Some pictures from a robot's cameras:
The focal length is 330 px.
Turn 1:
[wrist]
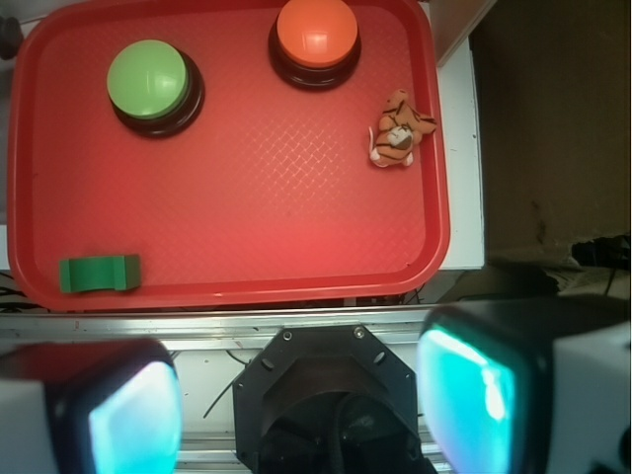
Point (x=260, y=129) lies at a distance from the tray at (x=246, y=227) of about 0.09 m.
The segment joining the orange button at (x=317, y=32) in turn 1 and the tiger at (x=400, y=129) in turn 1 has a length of 0.11 m.
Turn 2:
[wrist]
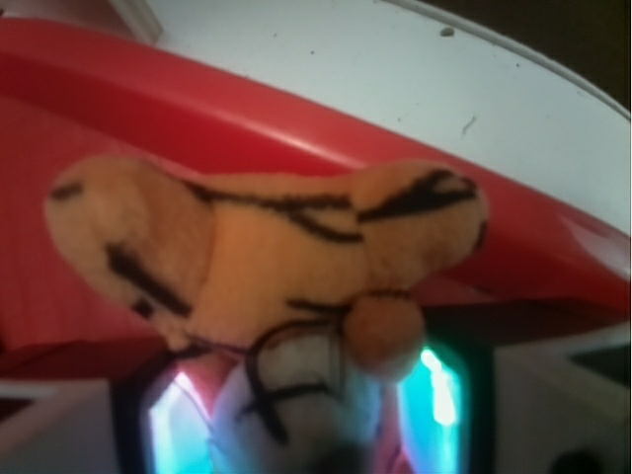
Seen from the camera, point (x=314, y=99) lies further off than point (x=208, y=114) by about 0.02 m.
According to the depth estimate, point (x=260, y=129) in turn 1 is 0.31 m from the camera.
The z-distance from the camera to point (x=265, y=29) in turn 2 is 0.09 m.
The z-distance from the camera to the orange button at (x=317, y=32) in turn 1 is 0.27 m.
